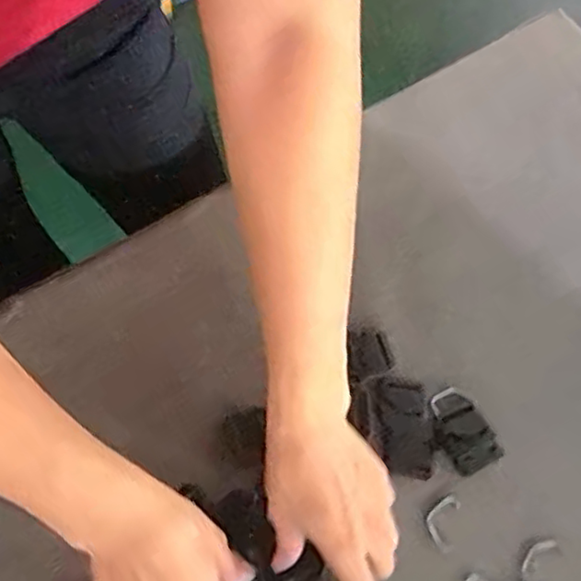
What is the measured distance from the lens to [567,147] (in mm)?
561

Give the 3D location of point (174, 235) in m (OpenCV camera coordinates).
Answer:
(-0.099, -0.047, 0.544)

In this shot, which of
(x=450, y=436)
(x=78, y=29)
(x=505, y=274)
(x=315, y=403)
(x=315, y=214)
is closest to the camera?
(x=315, y=214)

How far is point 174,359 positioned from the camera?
0.53m

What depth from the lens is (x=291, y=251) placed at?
0.33m

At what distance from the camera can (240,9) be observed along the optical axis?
0.933 feet

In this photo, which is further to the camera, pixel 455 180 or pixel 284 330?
pixel 455 180

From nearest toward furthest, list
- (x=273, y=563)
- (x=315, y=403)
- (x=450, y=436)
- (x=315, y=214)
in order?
(x=315, y=214) → (x=315, y=403) → (x=273, y=563) → (x=450, y=436)

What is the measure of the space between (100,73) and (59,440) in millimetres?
332

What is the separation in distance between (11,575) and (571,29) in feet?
2.13

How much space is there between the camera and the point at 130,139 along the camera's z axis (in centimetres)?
54.6

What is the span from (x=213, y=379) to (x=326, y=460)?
0.608 ft

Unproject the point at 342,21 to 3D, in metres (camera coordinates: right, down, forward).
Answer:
(0.023, -0.120, 0.286)

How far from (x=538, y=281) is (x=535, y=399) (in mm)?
100

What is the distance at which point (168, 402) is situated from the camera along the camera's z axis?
51.8cm

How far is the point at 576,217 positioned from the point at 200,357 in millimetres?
338

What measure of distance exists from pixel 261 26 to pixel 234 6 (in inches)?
0.62

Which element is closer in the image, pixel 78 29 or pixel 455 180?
pixel 78 29

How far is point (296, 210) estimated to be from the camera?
31.8 cm

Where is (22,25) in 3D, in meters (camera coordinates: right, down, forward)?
(-0.161, -0.159, 0.384)

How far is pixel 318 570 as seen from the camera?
0.41 metres

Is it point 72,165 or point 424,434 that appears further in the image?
point 72,165

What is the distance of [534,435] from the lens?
1.746 feet
